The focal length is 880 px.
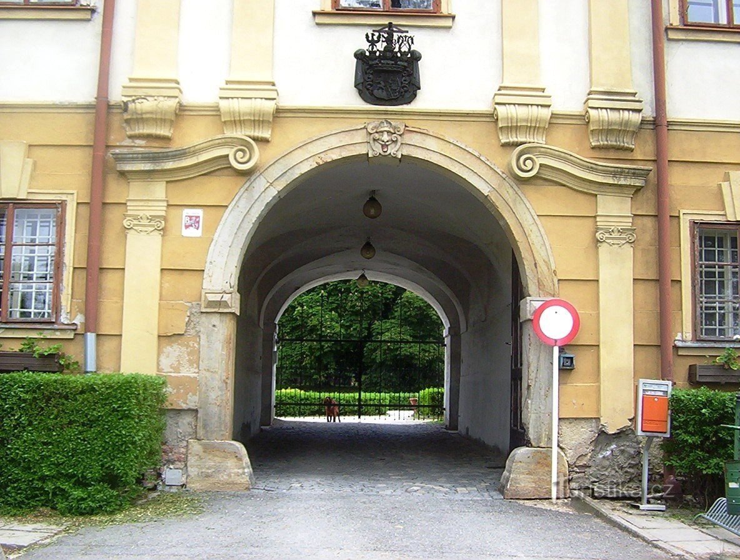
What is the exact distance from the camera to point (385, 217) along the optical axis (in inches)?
531

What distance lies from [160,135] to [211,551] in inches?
178

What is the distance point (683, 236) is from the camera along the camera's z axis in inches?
360

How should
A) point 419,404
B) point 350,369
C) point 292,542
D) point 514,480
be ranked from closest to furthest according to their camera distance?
point 292,542 → point 514,480 → point 419,404 → point 350,369

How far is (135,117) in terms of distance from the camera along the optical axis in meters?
9.02

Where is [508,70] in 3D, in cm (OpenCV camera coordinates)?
(145, -218, 923)

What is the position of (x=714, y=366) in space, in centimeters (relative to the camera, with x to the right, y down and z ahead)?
(346, 87, 887)

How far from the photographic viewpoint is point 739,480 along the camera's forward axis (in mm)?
6680

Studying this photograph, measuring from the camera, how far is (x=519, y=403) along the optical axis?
33.7ft

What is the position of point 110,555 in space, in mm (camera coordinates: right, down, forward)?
(-1794, 1911, 6121)

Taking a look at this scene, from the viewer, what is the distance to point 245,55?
361 inches

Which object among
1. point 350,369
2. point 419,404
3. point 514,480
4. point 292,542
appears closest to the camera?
point 292,542

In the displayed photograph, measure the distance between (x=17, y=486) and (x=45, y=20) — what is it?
4798 millimetres

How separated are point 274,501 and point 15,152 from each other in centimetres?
441

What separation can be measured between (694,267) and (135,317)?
5716mm

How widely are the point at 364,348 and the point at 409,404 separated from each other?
570 centimetres

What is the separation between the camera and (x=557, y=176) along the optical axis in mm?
9125

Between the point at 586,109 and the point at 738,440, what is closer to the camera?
the point at 738,440

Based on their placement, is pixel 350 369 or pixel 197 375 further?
pixel 350 369

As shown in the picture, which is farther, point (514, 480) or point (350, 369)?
point (350, 369)

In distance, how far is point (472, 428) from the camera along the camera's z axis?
15.7 m

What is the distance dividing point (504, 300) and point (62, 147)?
6413 mm

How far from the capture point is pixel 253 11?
30.3 ft
